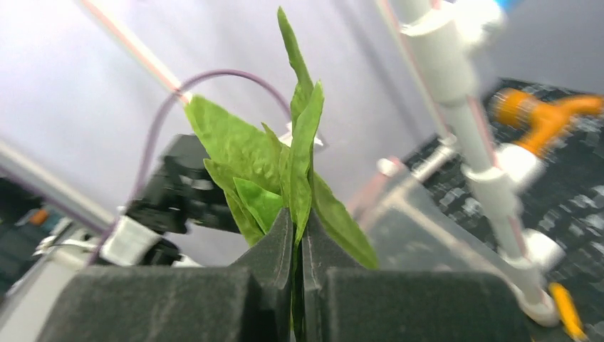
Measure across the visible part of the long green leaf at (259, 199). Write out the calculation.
Physical span: about 1.3 cm
Opposite edges: (247, 208), (269, 192)
Apparent span = sqrt((269 - 247)^2 + (208 - 192)^2) = 27 px
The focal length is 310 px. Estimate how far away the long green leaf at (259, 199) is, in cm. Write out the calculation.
Depth = focal length * physical span / apparent span = 310 * 1.3 / 27 = 14.9 cm
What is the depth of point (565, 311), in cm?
41.7
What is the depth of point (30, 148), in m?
0.644
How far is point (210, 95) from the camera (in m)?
0.699
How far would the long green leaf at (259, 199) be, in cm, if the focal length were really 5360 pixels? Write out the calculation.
Depth = focal length * physical span / apparent span = 5360 * 1.3 / 27 = 258.1 cm
